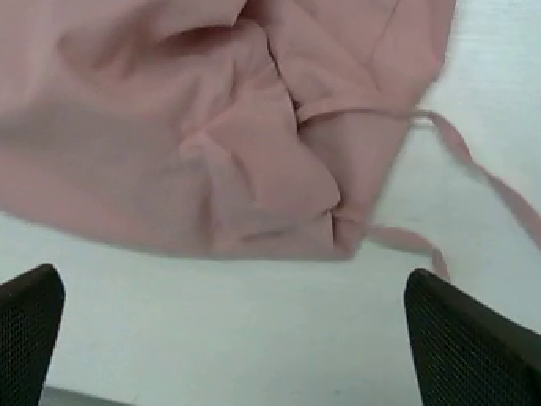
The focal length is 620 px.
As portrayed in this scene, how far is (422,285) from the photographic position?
0.14m

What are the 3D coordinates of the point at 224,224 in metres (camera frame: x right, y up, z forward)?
(-0.026, -0.012, 0.348)

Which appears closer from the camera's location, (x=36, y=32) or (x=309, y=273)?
(x=36, y=32)

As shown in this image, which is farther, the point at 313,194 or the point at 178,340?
the point at 178,340

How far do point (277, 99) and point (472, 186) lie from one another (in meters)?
0.12

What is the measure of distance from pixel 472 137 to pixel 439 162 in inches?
0.88

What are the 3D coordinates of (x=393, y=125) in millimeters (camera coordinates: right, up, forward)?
(69, 43, 347)

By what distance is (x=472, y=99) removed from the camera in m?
0.34

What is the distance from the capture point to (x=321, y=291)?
377 mm

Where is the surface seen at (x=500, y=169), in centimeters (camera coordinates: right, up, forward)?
(12.8, 1.9, 34.5)

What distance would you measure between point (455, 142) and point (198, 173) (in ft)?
0.47

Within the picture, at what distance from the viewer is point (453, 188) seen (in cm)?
35.2

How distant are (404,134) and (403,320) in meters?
0.11

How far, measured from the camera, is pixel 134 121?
11.70 inches

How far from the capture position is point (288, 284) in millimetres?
381

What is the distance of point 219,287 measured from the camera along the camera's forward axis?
39.1 centimetres

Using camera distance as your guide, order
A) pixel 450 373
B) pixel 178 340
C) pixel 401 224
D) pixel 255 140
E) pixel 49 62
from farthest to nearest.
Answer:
pixel 178 340 → pixel 401 224 → pixel 255 140 → pixel 49 62 → pixel 450 373

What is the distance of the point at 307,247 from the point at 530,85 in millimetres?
152

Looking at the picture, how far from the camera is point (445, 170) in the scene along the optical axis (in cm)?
35.2

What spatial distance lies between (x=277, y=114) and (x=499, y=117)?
12.3 cm

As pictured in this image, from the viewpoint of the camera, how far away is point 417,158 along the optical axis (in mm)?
354

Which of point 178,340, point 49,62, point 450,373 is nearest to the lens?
point 450,373

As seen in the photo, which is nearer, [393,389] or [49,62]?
[49,62]
